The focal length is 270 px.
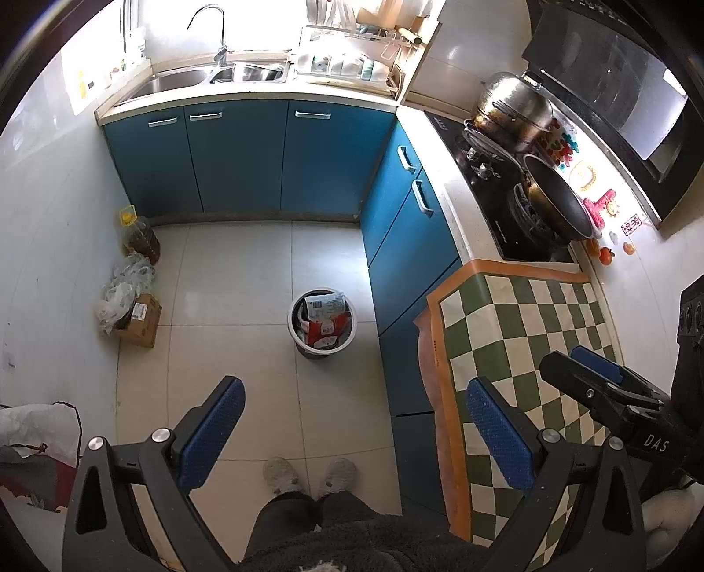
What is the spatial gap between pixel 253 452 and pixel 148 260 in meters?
1.009

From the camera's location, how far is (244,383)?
3.326 feet

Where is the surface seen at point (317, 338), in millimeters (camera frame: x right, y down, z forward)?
(-128, 144, 986)

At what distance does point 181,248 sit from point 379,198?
1045mm

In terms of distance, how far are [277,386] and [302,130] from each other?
1044 millimetres

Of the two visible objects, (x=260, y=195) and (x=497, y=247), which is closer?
(x=497, y=247)

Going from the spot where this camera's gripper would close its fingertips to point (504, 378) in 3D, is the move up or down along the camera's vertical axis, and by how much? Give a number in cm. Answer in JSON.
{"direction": "down", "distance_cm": 11.1}

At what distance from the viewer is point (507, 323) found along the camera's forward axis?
468 millimetres

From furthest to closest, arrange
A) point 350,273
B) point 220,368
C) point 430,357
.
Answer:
point 350,273
point 220,368
point 430,357

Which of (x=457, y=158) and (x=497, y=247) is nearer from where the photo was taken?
(x=497, y=247)

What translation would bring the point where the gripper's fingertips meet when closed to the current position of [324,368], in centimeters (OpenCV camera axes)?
(-12.0, 26.2, 99.9)

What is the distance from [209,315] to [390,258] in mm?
837

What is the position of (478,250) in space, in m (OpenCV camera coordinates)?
(0.279, -0.110, 0.537)

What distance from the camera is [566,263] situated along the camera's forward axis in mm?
611

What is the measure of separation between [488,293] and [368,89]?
0.888m

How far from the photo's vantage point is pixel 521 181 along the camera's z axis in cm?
56.8

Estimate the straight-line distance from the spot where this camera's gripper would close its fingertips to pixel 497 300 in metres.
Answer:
0.465

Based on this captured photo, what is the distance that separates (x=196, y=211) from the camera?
3.865ft

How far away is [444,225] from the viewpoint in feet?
2.086

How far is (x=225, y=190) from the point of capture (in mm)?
1099

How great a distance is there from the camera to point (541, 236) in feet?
1.951

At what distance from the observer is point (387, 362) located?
40.44 inches

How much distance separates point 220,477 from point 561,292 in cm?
135.5

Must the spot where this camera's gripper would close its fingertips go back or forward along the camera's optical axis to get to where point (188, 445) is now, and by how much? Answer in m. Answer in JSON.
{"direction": "back", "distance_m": 0.062}

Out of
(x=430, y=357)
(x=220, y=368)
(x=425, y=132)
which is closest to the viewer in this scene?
(x=430, y=357)

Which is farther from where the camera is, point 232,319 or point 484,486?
point 232,319

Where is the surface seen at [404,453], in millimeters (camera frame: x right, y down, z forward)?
(198, 581, 880)
